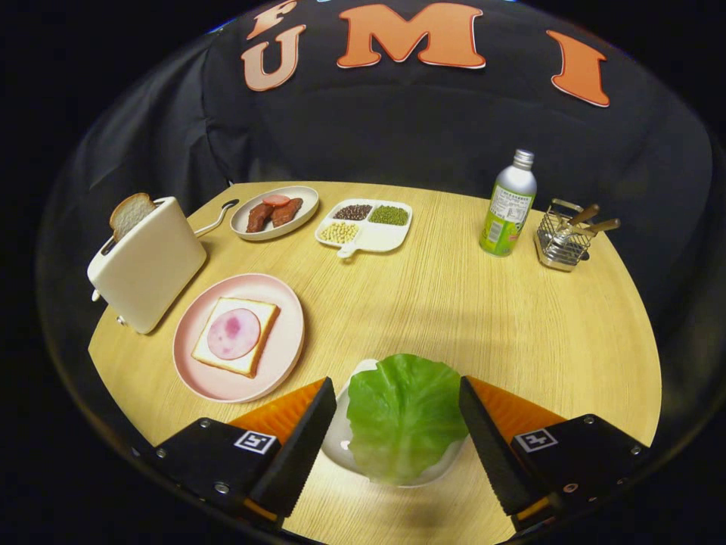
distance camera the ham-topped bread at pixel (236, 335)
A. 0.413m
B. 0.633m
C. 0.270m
C.

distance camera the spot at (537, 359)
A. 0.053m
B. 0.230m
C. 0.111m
B.

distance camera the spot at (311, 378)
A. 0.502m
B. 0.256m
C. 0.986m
B.

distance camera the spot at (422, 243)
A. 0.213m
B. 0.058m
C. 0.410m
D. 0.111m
C.

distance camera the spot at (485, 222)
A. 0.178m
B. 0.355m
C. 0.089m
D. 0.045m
B.

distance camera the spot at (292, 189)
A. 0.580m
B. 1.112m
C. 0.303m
A.

